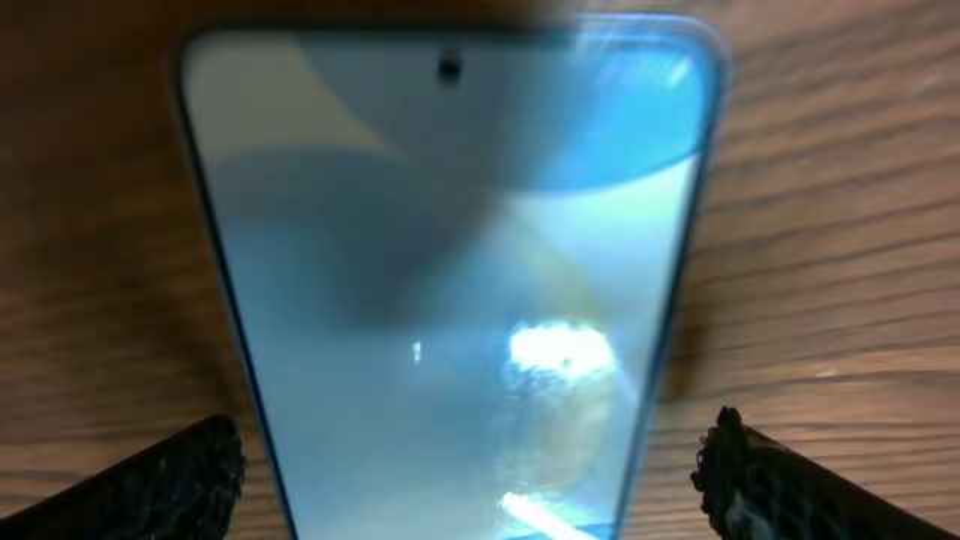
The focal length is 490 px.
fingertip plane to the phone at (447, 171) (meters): 0.01
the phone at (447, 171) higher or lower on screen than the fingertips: higher
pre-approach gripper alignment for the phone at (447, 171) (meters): 0.00 to the left; 0.05 up
